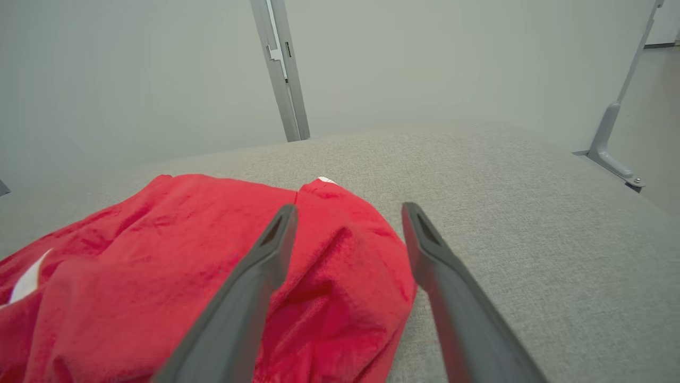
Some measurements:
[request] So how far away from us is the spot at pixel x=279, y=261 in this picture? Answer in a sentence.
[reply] Along the camera's viewing axis, the spot at pixel x=279, y=261 is 8.2 centimeters out.
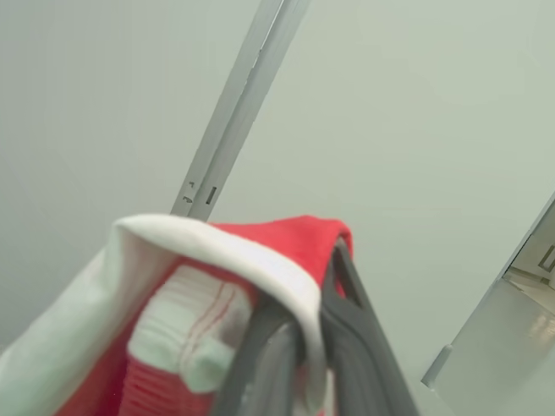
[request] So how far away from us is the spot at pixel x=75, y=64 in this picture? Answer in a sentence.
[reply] Along the camera's viewing axis, the spot at pixel x=75, y=64 is 57.9 centimeters out.
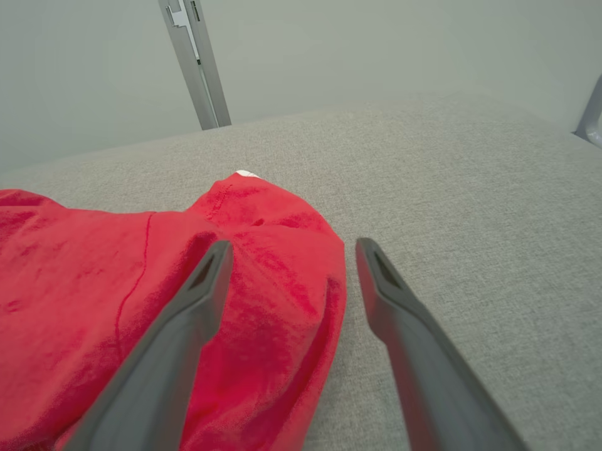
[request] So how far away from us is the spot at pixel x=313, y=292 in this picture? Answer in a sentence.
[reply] Along the camera's viewing axis, the spot at pixel x=313, y=292 is 13.9 centimeters out.
